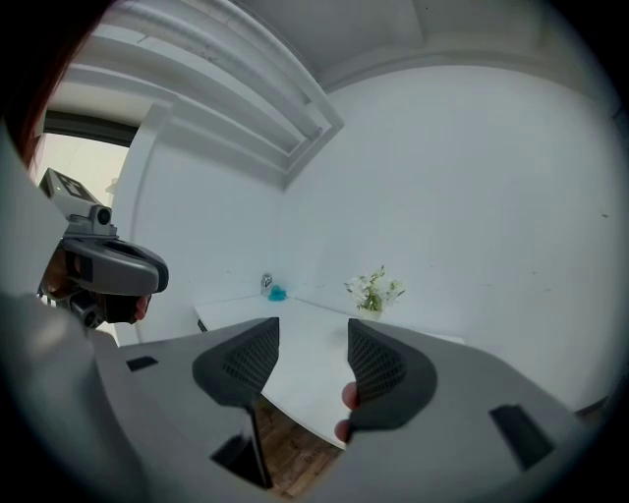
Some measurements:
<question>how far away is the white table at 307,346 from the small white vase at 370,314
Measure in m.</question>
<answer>~0.275 meters</answer>
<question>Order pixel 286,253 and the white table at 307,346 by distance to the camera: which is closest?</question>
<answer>the white table at 307,346</answer>
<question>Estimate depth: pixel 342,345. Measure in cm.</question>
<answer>~49.8 centimeters</answer>
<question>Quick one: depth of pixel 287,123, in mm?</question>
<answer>~911 millimeters</answer>
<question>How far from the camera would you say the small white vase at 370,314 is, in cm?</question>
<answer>~36.4 centimeters</answer>
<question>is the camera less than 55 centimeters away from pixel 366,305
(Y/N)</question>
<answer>Y</answer>
